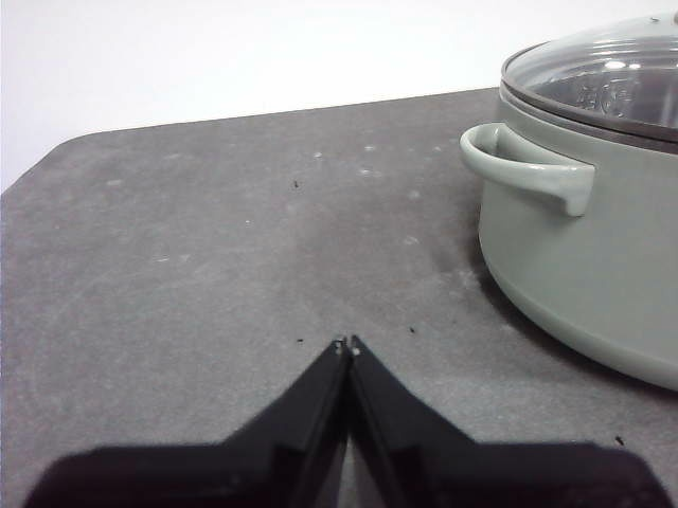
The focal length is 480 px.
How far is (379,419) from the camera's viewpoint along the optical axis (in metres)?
0.086

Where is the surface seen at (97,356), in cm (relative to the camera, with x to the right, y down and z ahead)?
(-16.1, 6.6, 31.4)

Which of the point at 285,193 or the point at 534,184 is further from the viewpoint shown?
the point at 285,193

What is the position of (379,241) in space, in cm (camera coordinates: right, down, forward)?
(2.8, -1.1, 40.4)

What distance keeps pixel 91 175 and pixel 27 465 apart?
16.75 inches

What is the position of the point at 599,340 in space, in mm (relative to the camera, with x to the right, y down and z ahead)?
(126, 43, 242)

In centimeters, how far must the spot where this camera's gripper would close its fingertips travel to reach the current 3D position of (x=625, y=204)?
14.7

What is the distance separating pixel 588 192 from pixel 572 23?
0.661 meters

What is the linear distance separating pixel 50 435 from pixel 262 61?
0.596 metres

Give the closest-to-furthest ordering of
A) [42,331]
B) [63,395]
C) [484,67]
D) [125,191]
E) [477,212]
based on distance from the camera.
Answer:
1. [63,395]
2. [42,331]
3. [477,212]
4. [125,191]
5. [484,67]

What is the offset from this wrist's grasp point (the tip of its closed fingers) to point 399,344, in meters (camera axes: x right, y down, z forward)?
(0.033, 0.029, 0.168)

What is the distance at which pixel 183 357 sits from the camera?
30.7cm

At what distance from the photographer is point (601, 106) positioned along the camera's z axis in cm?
34.8

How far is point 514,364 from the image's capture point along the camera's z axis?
279mm

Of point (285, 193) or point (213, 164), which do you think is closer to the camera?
point (285, 193)

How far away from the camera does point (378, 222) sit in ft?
1.409

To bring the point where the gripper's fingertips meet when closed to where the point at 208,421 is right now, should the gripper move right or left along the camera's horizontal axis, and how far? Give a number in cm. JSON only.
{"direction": "left", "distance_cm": 7.6}

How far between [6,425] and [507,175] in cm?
30.2

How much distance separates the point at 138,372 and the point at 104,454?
26.8 centimetres

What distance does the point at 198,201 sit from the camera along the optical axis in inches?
19.71

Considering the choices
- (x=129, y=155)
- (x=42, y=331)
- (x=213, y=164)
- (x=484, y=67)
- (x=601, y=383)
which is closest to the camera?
(x=601, y=383)

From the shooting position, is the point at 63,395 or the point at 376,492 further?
the point at 63,395

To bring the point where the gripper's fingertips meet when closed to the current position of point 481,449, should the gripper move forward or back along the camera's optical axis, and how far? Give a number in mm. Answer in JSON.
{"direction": "back", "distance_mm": 76}

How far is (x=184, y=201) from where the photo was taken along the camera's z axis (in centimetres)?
50.4

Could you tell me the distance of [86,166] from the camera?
621 mm

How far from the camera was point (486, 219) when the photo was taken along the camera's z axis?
1.013 ft

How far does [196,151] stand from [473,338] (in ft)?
1.537
